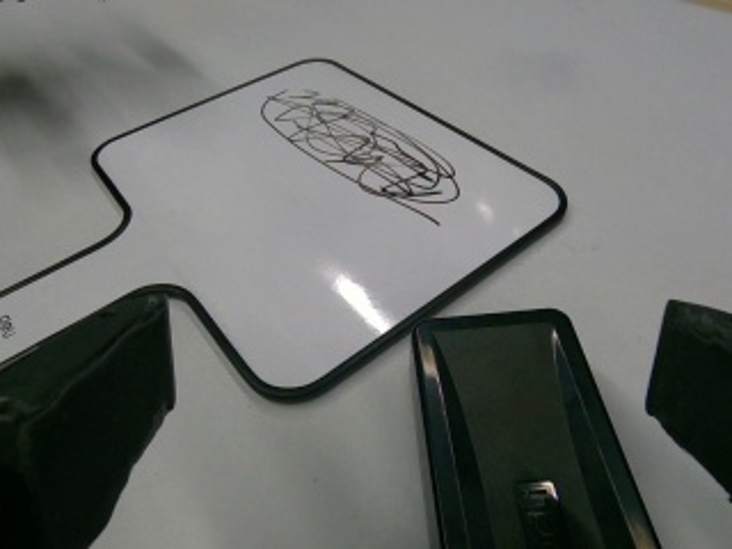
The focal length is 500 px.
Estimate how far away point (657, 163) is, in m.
0.24
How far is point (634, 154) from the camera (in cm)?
24.9
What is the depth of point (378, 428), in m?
0.16
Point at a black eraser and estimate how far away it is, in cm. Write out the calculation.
Pixel: (515, 422)
Opposite edges: (428, 450), (612, 423)
Apparent span = √((612 - 428)² + (450 - 423)²) = 186 px
True span ≈ 4.9 cm
Distance from the camera = focal length · true span / apparent span = 500 · 4.9 / 186 = 13.2 cm
